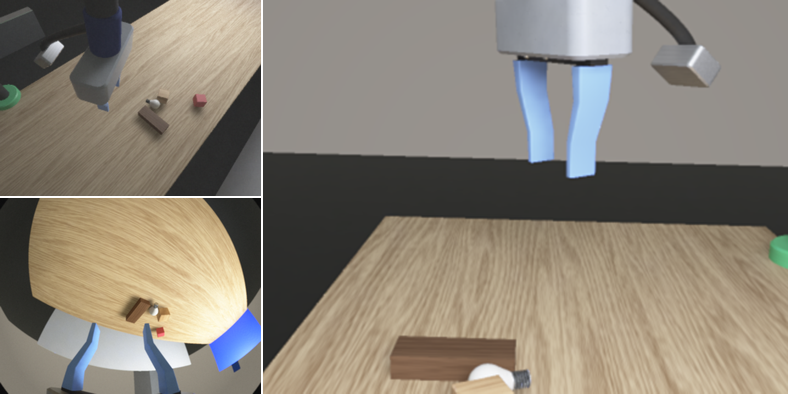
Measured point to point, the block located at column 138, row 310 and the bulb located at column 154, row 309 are 5 cm apart.
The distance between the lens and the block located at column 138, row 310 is 29 cm.
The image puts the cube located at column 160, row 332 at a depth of 37 cm.
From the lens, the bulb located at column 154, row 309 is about 29 cm away.
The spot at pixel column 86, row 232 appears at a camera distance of 17 cm.
